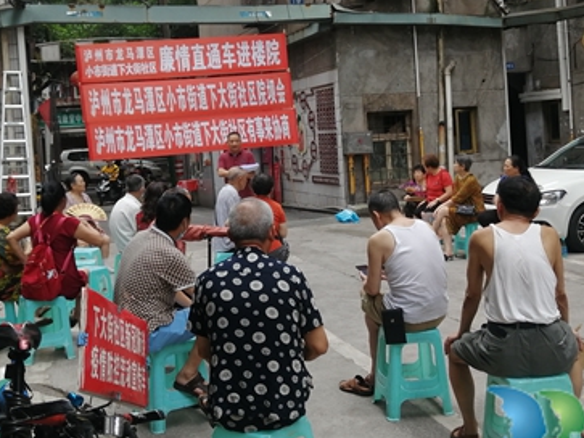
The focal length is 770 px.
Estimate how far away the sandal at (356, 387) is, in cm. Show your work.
Edges: (339, 383), (374, 392)
Real size ≈ 22.0 cm
Size in pixels = √((374 - 339)² + (392 - 383)²) = 36 px
Depth = focal length · real size / size in pixels = 770 · 22.0 / 36 = 470.6 cm
